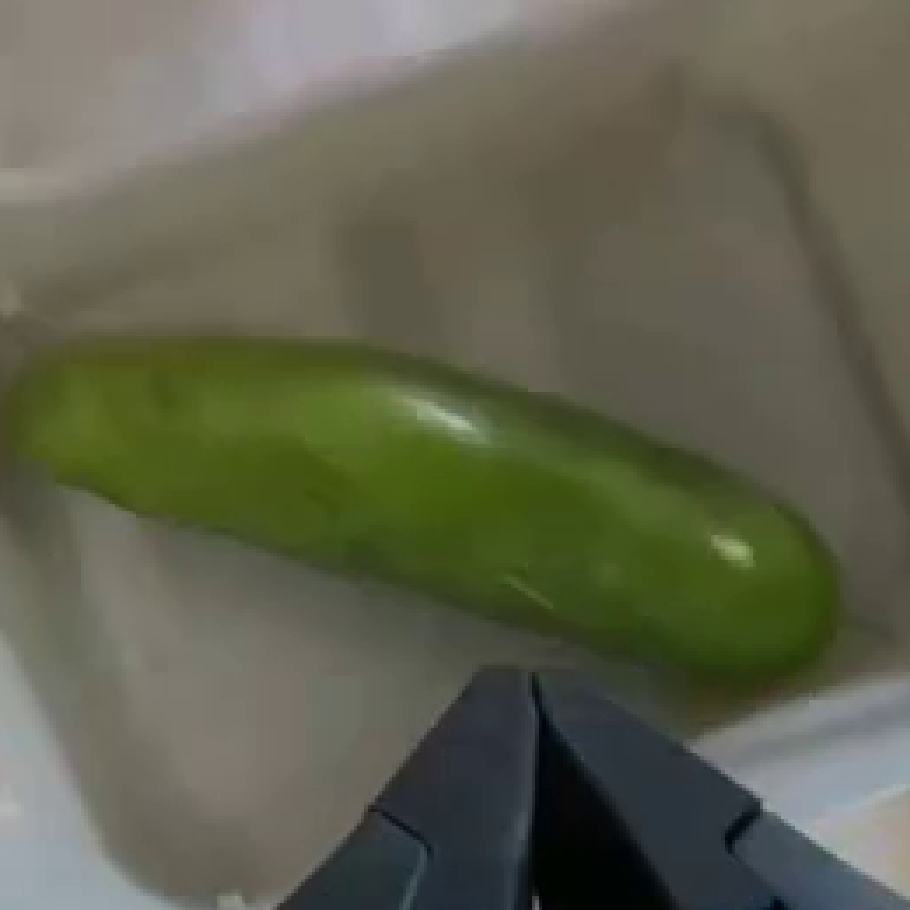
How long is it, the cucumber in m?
I'd put the cucumber at 0.156 metres.
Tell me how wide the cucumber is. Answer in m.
That'd be about 0.041 metres.
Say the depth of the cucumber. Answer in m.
Roughly 0.199 metres from the viewpoint.
